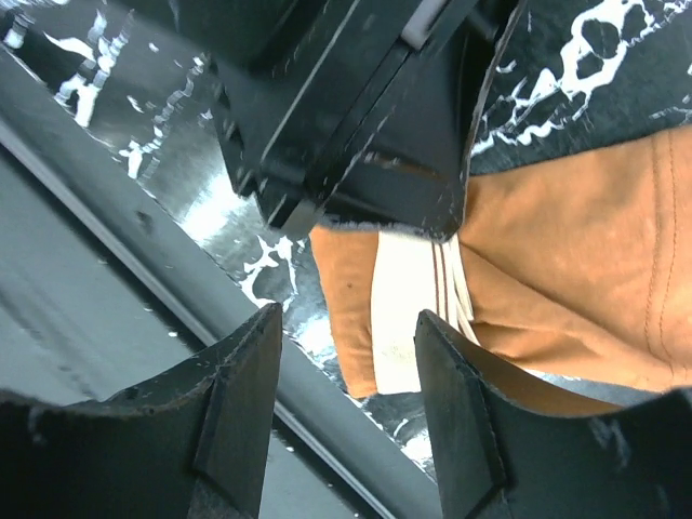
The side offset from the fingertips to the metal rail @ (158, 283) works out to 9.9cm left.
